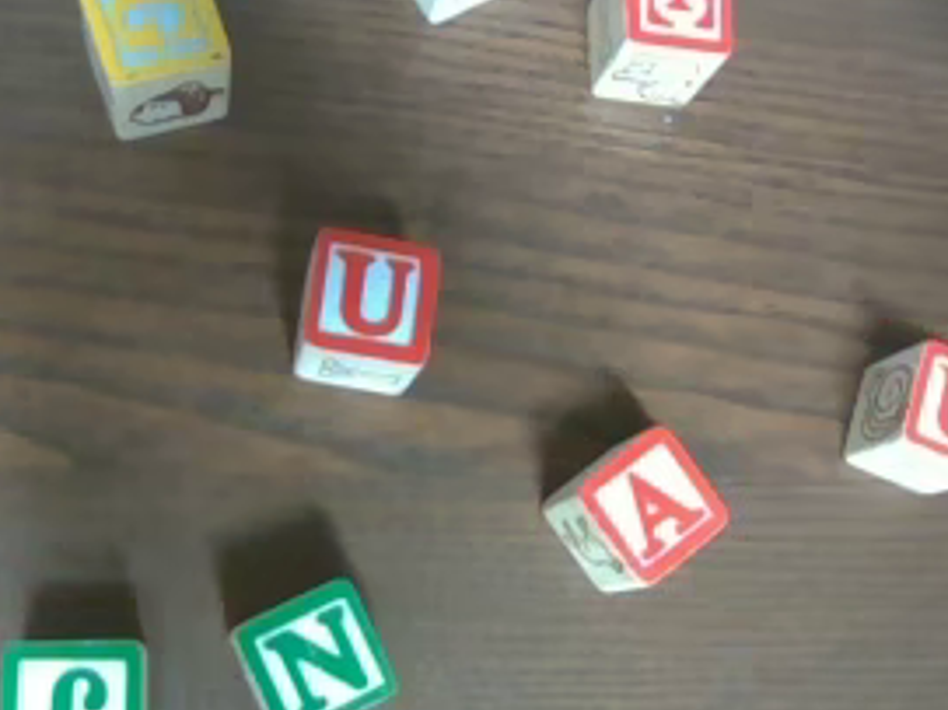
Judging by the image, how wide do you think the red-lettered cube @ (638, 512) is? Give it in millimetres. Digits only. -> 37
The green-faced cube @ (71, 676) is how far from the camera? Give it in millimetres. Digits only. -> 246
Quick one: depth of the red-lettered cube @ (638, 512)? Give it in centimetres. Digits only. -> 27.7
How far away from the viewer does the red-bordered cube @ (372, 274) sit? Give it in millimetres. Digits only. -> 272
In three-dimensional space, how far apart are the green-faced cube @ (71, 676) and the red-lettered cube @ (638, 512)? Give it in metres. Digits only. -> 0.137
